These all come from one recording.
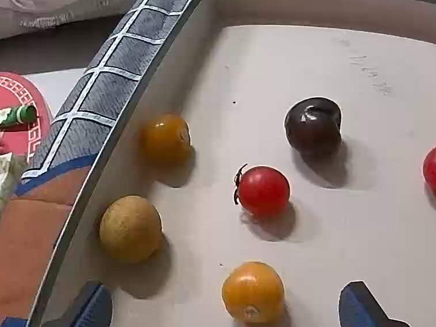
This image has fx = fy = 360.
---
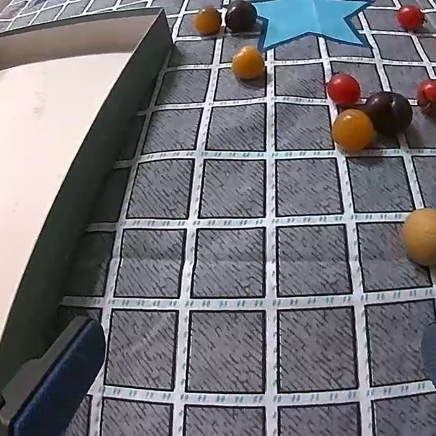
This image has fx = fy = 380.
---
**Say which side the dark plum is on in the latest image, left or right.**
Right.

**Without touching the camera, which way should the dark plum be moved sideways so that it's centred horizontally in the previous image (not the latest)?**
Left.

